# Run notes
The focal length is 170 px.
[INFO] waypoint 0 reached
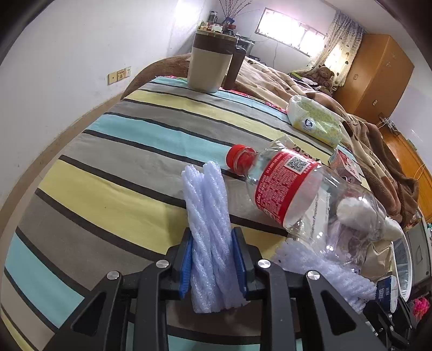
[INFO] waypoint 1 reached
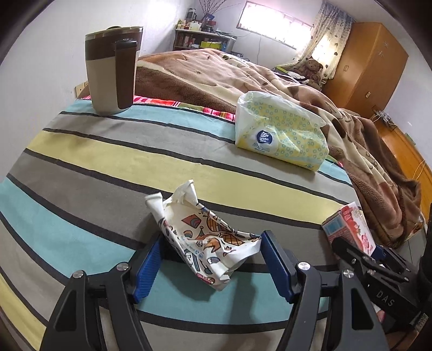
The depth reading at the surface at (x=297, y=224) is 15.8 centimeters.
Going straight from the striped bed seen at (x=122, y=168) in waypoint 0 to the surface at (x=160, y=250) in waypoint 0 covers 9.2 centimeters.
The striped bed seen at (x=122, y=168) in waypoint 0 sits 14.8 centimeters from the camera.
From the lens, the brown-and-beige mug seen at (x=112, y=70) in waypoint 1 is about 12.6 centimeters away.
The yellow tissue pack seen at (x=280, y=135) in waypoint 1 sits 19.6 centimeters from the camera.
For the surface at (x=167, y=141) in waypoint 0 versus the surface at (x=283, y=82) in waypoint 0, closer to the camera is the surface at (x=167, y=141) in waypoint 0.
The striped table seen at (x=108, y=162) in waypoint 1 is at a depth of 14.6 centimeters.
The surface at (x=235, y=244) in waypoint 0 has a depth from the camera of 10.0 centimeters.
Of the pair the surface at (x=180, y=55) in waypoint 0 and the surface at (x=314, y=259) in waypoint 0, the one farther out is the surface at (x=180, y=55) in waypoint 0.
